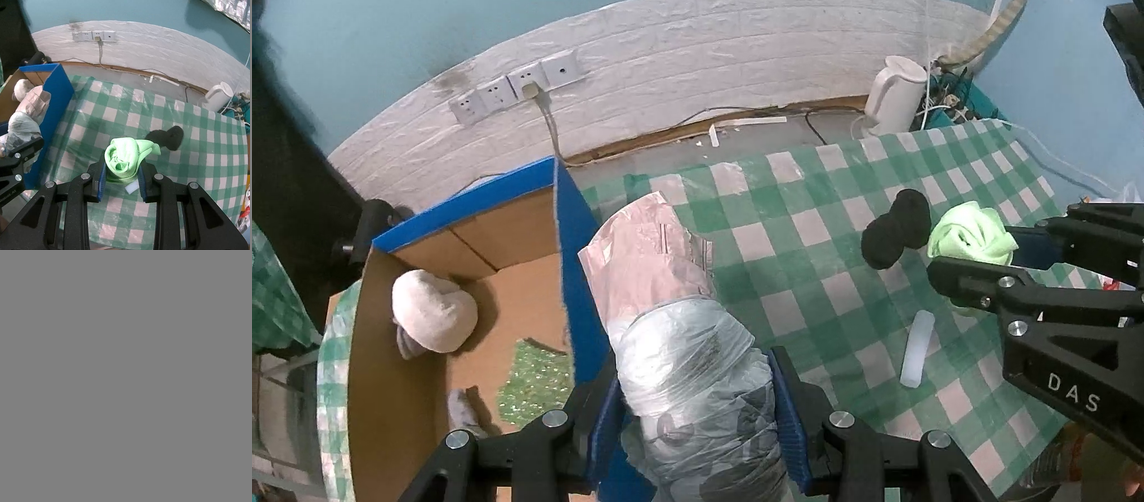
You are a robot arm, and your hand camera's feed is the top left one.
Operator: distance from camera to the spot at (x=96, y=157)? Reply in plain English.
Robot: The distance from the camera to the spot at (x=96, y=157) is 25.5 cm.
Operator: How far is the spot at (x=96, y=157) to the rolled green cloth @ (x=125, y=157)? Reply in plain English.
Robot: The distance from the spot at (x=96, y=157) to the rolled green cloth @ (x=125, y=157) is 17.4 cm.
Operator: Let me know the depth of the rolled green cloth @ (x=125, y=157). Reply in plain English.
Robot: The camera sees the rolled green cloth @ (x=125, y=157) at a depth of 9.9 cm.
Operator: Say the depth of the spot at (x=82, y=110). Reply in plain English.
Robot: In camera coordinates, the spot at (x=82, y=110) has a depth of 28.4 cm.
